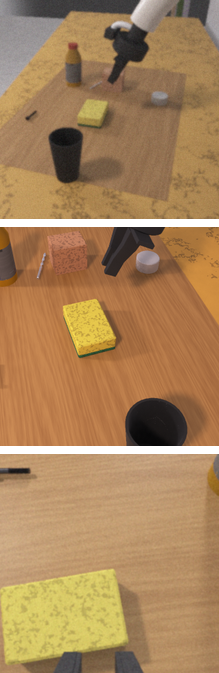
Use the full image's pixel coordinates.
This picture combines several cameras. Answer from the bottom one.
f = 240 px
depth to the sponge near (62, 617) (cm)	18.2
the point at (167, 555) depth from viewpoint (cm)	23.1
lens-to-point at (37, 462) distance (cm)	27.0
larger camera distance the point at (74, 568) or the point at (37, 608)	point at (74, 568)
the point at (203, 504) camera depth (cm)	24.9
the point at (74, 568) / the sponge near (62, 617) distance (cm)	5.9
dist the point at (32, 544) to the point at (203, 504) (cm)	17.3
